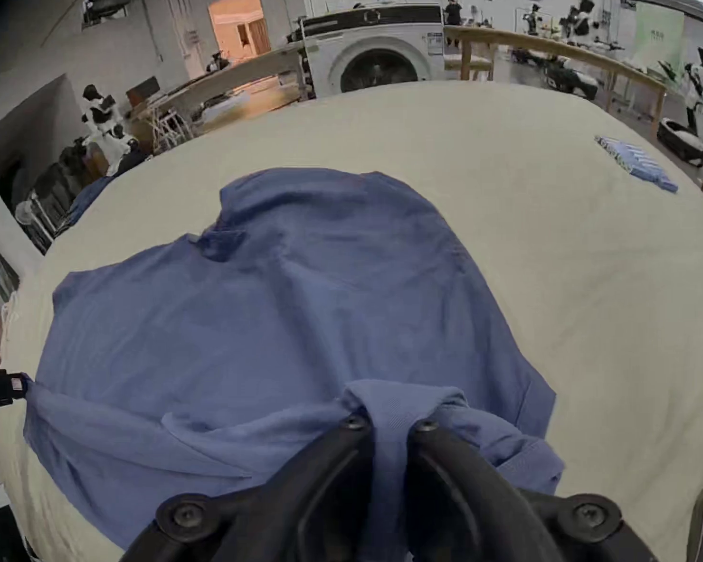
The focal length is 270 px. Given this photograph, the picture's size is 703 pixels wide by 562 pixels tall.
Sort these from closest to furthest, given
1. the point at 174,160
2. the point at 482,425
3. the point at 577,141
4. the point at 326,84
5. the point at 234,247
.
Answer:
1. the point at 482,425
2. the point at 234,247
3. the point at 577,141
4. the point at 174,160
5. the point at 326,84

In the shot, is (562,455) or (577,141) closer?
(562,455)

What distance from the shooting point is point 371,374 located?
11.7cm

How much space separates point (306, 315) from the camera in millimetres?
137

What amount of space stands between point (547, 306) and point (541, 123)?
428 mm

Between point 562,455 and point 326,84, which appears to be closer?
point 562,455

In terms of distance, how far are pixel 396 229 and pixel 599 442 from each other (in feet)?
0.666

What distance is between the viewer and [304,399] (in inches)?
4.65

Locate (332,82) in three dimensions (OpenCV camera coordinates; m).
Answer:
(-0.114, -0.877, 0.994)

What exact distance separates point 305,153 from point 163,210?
0.263 meters

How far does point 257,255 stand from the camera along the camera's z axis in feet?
0.622

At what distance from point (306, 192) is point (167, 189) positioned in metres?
0.417

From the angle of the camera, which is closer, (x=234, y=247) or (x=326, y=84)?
(x=234, y=247)

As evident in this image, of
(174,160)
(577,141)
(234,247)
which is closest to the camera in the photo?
(234,247)

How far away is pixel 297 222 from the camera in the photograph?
0.226 metres

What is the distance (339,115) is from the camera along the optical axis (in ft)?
1.595

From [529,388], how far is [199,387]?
168mm

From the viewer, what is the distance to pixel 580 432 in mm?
103

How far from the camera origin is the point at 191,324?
0.159 meters

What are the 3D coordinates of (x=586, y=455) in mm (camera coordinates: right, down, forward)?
(134, 104, 93)

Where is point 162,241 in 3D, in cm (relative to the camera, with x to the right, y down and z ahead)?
(-26.6, -5.6, 32.0)

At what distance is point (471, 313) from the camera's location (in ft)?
0.517

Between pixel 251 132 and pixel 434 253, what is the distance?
22.27 inches
